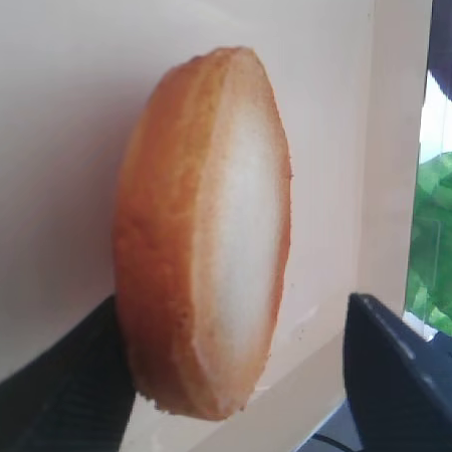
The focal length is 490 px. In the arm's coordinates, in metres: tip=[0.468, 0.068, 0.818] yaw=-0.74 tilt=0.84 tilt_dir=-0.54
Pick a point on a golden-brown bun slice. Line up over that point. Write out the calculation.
Golden-brown bun slice: at (202, 235)
Spot straight below the gripper: (138, 270)
Gap right in the image ≈ -0.024 m (as if seen from straight overhead; perspective puts the point's pixel right of the landing spot)
Gap up in the image ≈ 0.028 m
Image right, in the arm's axes = (cos(yaw), sin(yaw)) = (cos(-0.74), sin(-0.74)) = (0.738, -0.674)
Image up, in the arm's axes = (-sin(yaw), cos(yaw)) = (0.674, 0.738)
Move = gap right × image right + gap up × image up = -0.024 × (0.738, -0.674) + 0.028 × (0.674, 0.738) = (0.001, 0.037) m
Target = tip + move = (0.468, 0.068) + (0.001, 0.037) = (0.469, 0.105) m
Length of the move = √(0.001² + 0.037²) = 0.037 m
Already lined up (within 0.02 m)? 0.037 ≥ 0.02, so no
